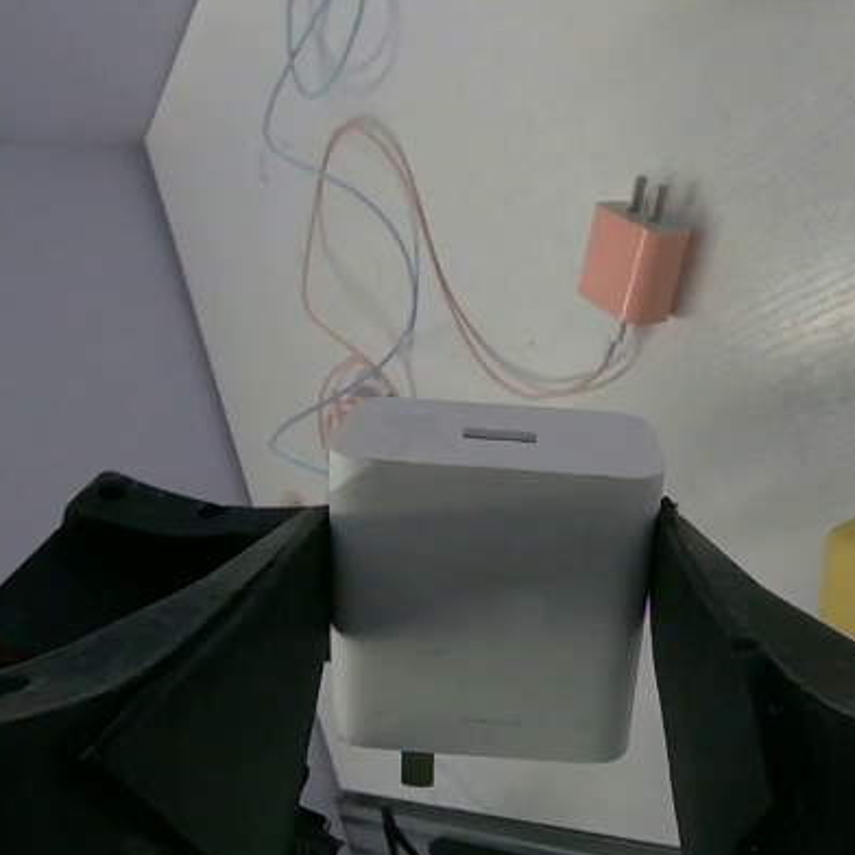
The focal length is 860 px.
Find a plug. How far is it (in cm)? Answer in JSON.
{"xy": [487, 607], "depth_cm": 13.9}
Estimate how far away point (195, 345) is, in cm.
88.9
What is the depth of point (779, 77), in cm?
32.1
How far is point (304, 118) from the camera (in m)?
0.62
